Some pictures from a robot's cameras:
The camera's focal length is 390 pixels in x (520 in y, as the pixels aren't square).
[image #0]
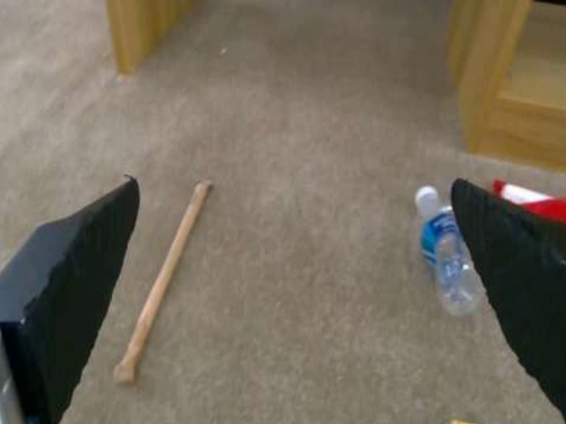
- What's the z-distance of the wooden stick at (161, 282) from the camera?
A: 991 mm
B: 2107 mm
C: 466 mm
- C
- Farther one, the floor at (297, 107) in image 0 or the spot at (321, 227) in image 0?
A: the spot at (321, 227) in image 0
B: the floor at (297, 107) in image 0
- B
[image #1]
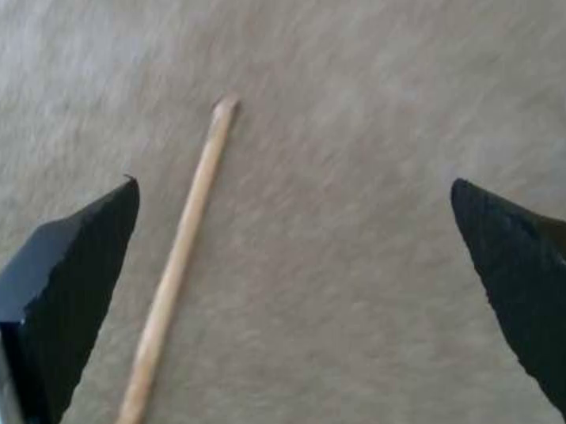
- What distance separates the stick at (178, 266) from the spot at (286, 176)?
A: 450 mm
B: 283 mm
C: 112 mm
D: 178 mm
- C
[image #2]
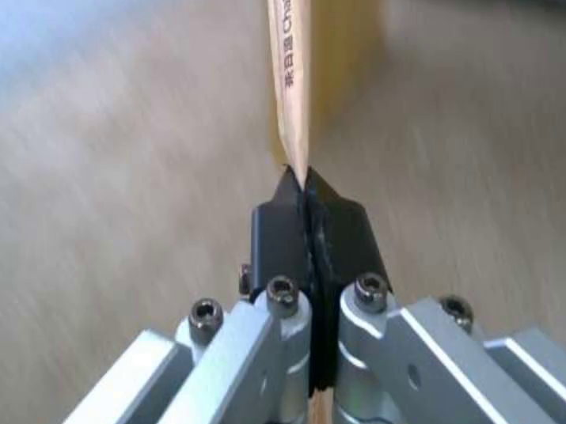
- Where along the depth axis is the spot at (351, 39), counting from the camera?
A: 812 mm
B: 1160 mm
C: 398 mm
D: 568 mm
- D
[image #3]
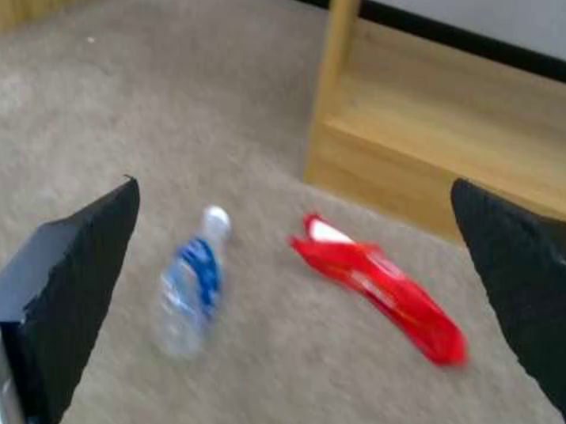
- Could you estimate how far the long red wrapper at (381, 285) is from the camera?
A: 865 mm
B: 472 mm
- B
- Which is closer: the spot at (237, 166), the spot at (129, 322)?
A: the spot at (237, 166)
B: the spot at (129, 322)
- B
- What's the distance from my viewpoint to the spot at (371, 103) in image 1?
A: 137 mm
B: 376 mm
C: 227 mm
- B
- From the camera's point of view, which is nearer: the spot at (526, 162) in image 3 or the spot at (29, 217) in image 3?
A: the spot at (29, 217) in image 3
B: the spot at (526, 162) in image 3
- A
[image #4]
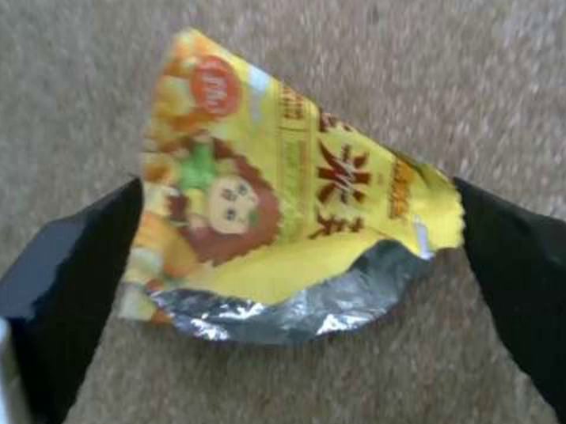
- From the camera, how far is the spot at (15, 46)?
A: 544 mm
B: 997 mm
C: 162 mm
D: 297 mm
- C
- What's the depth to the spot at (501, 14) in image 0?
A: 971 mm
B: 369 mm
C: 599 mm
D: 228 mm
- C
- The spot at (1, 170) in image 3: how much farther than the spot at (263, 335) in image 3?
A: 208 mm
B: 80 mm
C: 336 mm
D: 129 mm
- B
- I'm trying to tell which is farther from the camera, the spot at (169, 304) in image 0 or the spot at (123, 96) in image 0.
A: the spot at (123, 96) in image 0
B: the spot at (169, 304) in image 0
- A
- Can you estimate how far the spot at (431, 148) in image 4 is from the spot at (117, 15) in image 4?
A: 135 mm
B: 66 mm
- A
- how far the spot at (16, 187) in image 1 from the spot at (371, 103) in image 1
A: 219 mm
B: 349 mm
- B
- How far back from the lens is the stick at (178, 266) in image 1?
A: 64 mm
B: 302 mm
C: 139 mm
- B
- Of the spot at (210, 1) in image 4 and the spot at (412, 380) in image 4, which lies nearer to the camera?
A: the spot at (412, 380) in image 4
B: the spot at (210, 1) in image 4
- A
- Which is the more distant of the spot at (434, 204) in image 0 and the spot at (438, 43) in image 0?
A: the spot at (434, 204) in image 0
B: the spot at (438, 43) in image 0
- B
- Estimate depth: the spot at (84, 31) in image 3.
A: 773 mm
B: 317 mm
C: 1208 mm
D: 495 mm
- A
